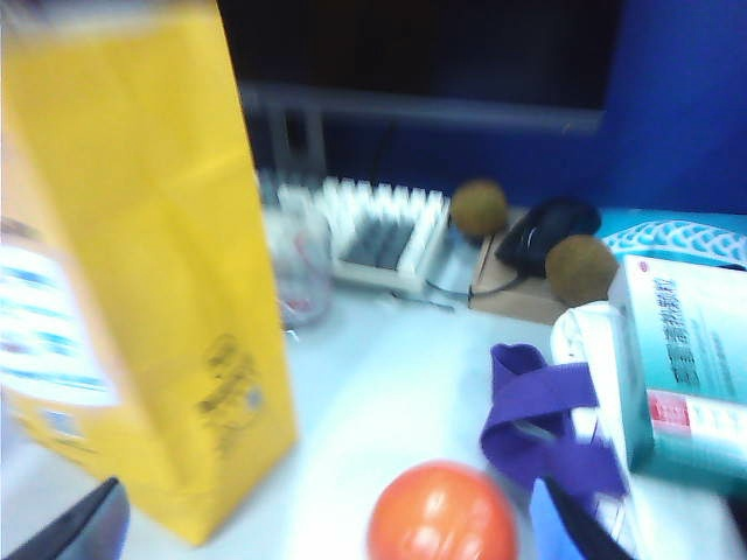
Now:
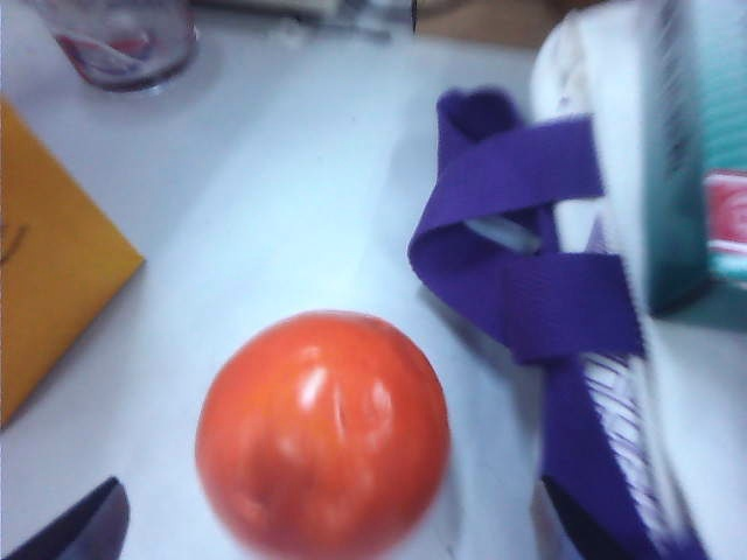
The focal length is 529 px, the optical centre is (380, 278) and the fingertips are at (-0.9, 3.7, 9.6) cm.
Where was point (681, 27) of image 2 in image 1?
[629, 319]
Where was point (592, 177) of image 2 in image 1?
[592, 397]
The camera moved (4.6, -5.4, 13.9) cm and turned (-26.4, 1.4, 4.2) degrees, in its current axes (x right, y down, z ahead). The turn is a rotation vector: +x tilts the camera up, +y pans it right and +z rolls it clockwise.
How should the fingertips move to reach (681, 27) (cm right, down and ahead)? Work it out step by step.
Match in image 1: (629, 319)
Lens distortion: small
Corrected for the turn = (629, 319) rotated by (26.4, -1.4, -4.2) degrees = (626, 46)
Shift in x = 626 - 681 = -55 px
Pixels from centre = 626 - 380 = 246 px
Depth = (focal length * move right - pixels from centre * move ahead) / shift = (529 * 4.6 - 246 * 13.9) / (-55) = (2433.4 - 3419.4) / (-55) = -986 / (-55) = 17.9 cm
Right of the camera = (x - centre x) * depth / focal length = (681 - 380) * 17.9 / 529 = 10.2 cm
Down from the camera = (y - centre y) * depth / focal length = (27 - 278) * 17.9 / 529 = -8.5 cm
From the fingertips = (right, down, depth) - fingertips = (10.2, -8.5, 17.9) - (-0.9, 3.7, 9.6) = (11.1, -12.2, 8.3) cm
Between the fingers? no
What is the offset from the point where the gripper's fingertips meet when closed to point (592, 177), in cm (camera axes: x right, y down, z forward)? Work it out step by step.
Match in image 1: (592, 397)
Lens distortion: small
Corrected for the turn = (592, 397) rotated by (26.4, -1.4, -4.2) degrees = (578, 133)
Shift in y = 133 - 177 = -44 px
Pixels from centre = 133 - 278 = -145 px
Depth = (focal length * move down - pixels from centre * move ahead) / shift = (529 * (-5.4) - (-145) * 13.9) / (-44) = (-2856.6 - (-2015.5)) / (-44) = -841.1 / (-44) = 19.1 cm
Right of the camera = (x - centre x) * depth / focal length = (592 - 380) * 19.1 / 529 = 7.7 cm
Down from the camera = (y - centre y) * depth / focal length = (177 - 278) * 19.1 / 529 = -3.6 cm
From the fingertips = (right, down, depth) - fingertips = (7.7, -3.6, 19.1) - (-0.9, 3.7, 9.6) = (8.6, -7.3, 9.5) cm
Between the fingers? no
